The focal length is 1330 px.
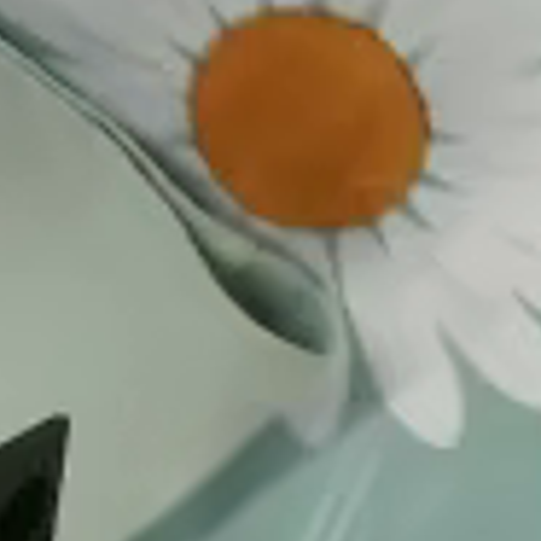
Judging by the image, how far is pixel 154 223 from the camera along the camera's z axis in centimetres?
22.2

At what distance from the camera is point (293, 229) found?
0.21 m

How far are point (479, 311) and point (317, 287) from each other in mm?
27

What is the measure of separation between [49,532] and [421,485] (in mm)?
71

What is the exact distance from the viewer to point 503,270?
0.674ft

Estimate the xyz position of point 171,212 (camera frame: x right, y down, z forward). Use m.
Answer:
(-0.016, -0.010, 0.219)

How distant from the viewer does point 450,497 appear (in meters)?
0.23

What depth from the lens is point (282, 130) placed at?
0.679 feet

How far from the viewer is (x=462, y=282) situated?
209 millimetres

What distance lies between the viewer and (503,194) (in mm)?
199

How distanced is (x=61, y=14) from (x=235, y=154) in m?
0.04

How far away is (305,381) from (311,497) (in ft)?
0.08

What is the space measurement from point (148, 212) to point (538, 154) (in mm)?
66

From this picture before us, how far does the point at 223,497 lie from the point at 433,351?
2.14 inches

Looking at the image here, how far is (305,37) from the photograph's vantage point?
0.20 m

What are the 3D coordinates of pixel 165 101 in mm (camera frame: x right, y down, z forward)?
(-17, -27, 210)

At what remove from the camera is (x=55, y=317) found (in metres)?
0.24

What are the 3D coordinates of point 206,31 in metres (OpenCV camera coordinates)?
(-0.010, -0.037, 0.203)
